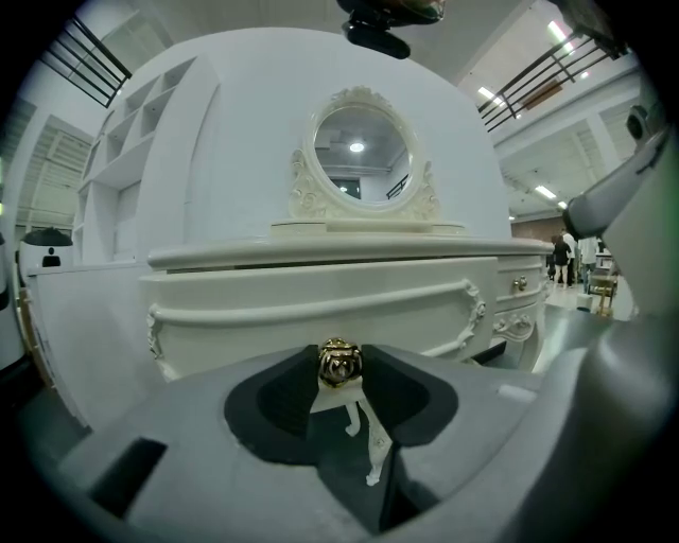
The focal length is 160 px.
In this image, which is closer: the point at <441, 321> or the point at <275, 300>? point at <275, 300>
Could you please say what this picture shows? A wide-angle view shows a grey and black robot gripper grasping a gold knob at the front of a cream, carved dressing table with a mirror.
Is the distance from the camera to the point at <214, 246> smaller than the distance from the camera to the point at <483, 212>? Yep
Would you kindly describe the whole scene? A robot gripper is closed around a gold-coloured knob in front of an ornate cream dressing table with a round mirror. White shelving stands to the left against a pale wall. In the background on the right, a few people stand in a large indoor space with bright ceiling lights and upper-level railings.
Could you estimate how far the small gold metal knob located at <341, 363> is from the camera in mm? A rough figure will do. 100
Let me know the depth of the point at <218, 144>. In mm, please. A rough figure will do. 527
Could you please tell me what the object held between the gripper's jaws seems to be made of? Shiny gold-coloured metal.
